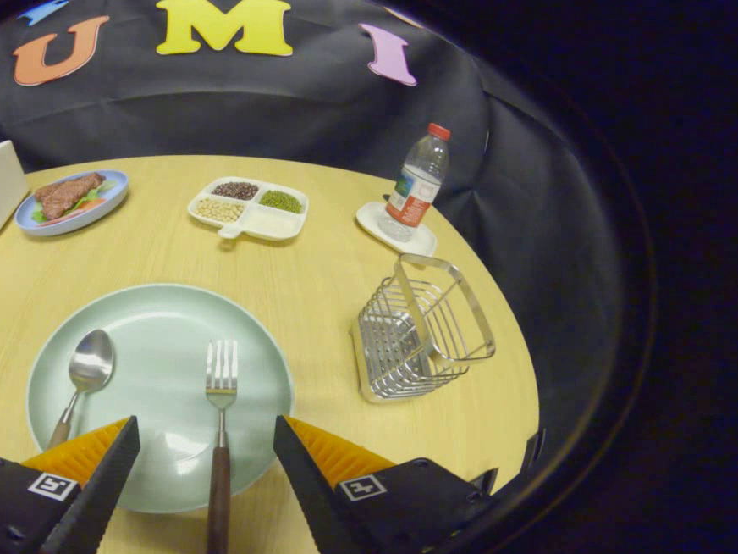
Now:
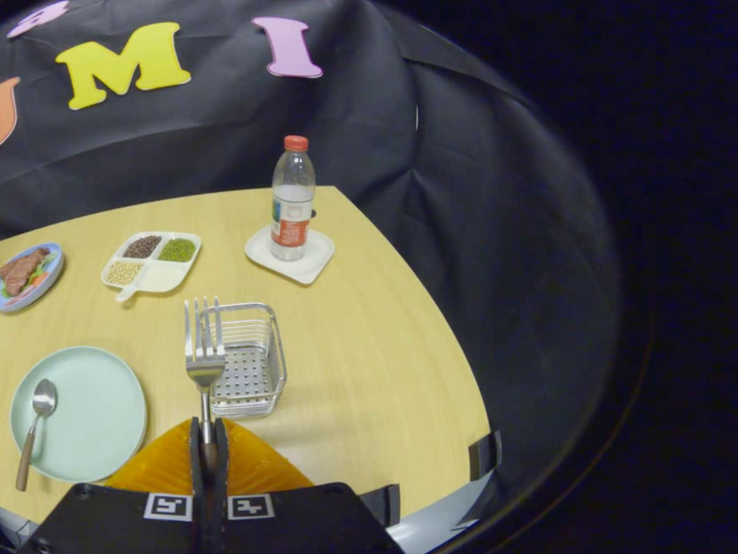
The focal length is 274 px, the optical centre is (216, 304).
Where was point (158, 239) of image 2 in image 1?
[254, 187]
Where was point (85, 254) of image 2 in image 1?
[153, 188]
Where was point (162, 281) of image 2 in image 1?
[270, 228]
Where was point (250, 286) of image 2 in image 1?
[368, 255]
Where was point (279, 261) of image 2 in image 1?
[390, 237]
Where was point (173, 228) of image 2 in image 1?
[269, 181]
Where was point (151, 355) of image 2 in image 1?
[272, 310]
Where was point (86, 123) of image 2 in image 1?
[170, 69]
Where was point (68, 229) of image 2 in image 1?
[127, 164]
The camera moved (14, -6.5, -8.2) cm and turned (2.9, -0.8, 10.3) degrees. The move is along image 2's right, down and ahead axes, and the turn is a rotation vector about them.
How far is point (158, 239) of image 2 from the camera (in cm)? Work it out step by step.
Match in image 1: (254, 187)
Lens distortion: too large to triangulate
Estimated depth ~ 49.7 cm
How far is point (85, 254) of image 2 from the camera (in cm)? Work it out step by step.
Match in image 1: (153, 188)
Lens distortion: too large to triangulate
Estimated depth ~ 52.7 cm
